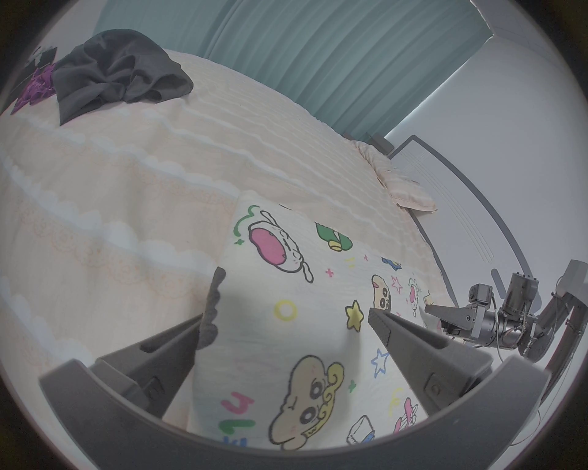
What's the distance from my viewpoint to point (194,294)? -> 8.4cm
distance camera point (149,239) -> 8.1cm
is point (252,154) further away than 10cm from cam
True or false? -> true
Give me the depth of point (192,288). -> 8.5cm
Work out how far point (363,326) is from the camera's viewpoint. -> 9.8cm
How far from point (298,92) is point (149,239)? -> 150.2cm
